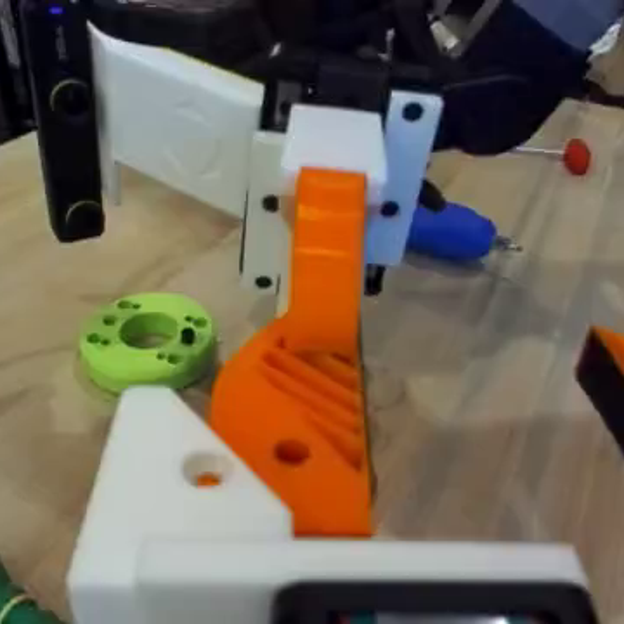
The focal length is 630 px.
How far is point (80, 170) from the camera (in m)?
0.313
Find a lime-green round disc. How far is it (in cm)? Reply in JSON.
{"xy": [149, 337], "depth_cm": 43.7}
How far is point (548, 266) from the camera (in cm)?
53.6
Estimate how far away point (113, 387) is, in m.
0.392
